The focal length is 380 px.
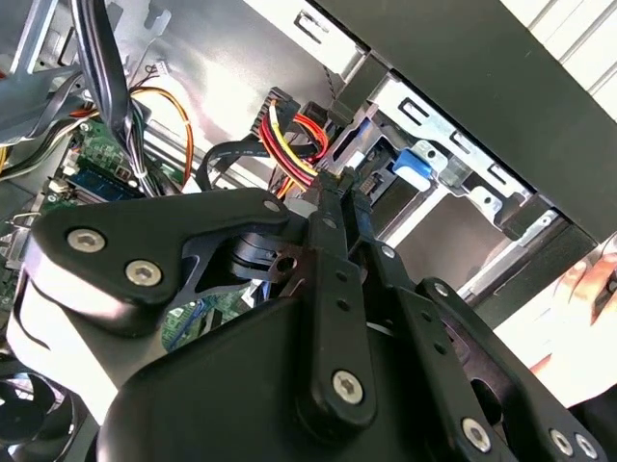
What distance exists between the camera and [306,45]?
0.422ft

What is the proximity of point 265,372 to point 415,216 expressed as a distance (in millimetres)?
127

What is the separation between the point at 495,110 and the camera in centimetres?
13.6

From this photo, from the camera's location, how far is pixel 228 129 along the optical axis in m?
0.31

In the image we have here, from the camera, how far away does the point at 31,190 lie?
1.052 feet

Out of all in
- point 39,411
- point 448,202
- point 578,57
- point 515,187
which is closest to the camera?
point 515,187

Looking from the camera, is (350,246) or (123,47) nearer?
(350,246)

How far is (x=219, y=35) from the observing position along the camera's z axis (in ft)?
0.90

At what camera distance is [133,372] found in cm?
6.5

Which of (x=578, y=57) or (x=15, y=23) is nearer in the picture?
(x=15, y=23)

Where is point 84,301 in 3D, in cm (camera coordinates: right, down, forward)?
(-3.9, 1.3, 6.7)

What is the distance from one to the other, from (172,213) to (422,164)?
0.11 metres

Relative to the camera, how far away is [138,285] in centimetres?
6.9

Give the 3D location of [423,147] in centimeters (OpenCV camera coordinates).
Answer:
(4.8, -3.3, 15.6)

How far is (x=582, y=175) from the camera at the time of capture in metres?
0.15

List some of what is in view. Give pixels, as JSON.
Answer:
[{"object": "red-and-yellow disk wire", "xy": [283, 147]}]

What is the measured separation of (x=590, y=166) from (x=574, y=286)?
28.3 centimetres

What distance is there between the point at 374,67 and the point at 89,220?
0.10 meters
